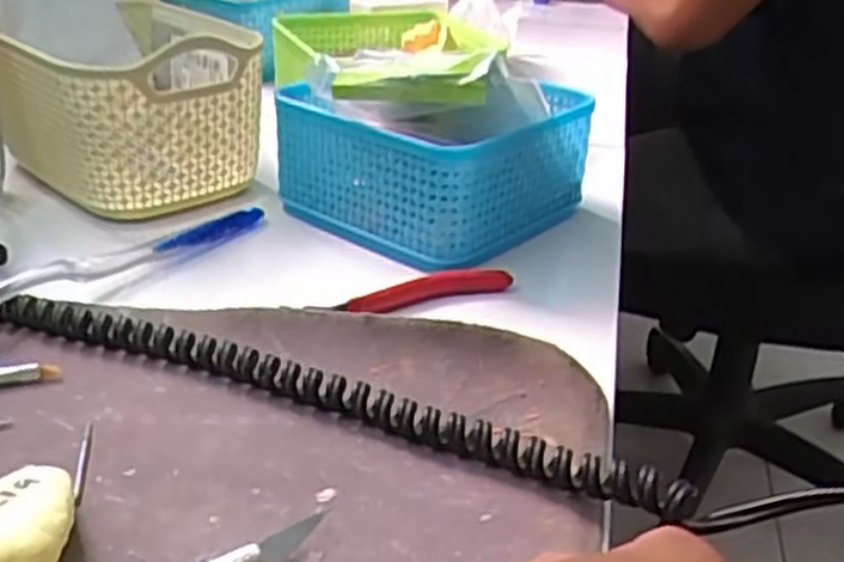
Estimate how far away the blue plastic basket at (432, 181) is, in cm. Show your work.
Edge pixels: (278, 177), (583, 177)
True size ~ 16.4 cm
Size in pixels = 583 - 278 = 305 px
Focal length ~ 920 px
Depth = focal length * true size / size in pixels = 920 * 16.4 / 305 = 49.5 cm
